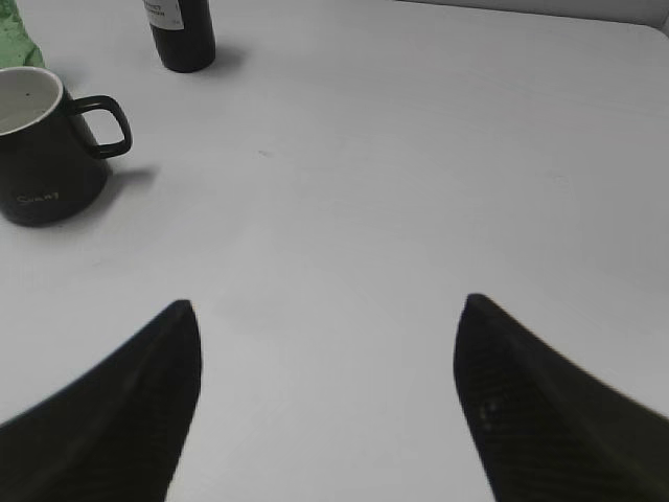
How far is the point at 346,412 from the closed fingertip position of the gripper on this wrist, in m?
0.207

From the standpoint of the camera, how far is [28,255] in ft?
1.240

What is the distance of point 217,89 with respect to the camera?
50.7cm

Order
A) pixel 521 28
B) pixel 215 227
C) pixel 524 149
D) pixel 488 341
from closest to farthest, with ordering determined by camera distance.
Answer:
pixel 488 341 → pixel 215 227 → pixel 524 149 → pixel 521 28

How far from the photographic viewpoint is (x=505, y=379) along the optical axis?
0.311 feet

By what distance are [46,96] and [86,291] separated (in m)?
0.155

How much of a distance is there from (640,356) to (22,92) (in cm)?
47.9

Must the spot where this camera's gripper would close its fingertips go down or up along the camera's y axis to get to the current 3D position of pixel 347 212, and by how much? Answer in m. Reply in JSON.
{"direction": "up", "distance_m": 0.041}

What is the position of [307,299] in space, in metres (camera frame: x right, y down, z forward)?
(-0.020, 0.047, 0.358)

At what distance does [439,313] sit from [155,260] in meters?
0.208

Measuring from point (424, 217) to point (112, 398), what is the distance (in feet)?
1.138

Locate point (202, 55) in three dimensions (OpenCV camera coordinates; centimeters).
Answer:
(-13.5, -17.6, 51.7)

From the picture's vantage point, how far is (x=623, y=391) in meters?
0.321

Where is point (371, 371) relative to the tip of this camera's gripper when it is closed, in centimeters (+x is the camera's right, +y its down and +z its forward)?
(2.3, 6.3, 20.5)

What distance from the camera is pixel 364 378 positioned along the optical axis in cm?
32.4

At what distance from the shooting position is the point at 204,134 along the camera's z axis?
1.523 feet

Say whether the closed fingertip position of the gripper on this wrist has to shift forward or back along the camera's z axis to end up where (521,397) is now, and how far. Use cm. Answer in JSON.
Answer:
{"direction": "back", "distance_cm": 3.2}

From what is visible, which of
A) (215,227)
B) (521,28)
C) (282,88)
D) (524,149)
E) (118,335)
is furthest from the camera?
(521,28)

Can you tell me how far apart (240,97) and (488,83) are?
248 mm

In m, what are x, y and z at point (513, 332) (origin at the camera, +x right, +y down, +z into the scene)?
(0.034, 0.019, 0.100)

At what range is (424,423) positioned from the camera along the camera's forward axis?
12.11 inches

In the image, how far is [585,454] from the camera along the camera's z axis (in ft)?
0.222

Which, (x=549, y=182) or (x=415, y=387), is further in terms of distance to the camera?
(x=549, y=182)

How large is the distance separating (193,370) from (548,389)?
73mm

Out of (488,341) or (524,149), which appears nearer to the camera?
(488,341)

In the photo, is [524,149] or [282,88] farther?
[282,88]

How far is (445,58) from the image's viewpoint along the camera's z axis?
21.50 inches
